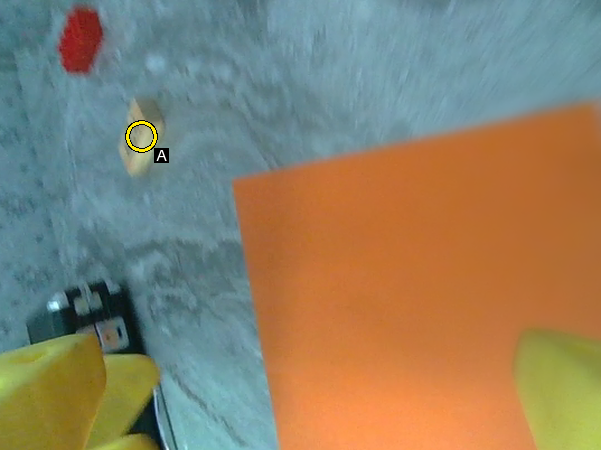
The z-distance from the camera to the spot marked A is 32.7 centimeters.
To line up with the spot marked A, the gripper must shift left.
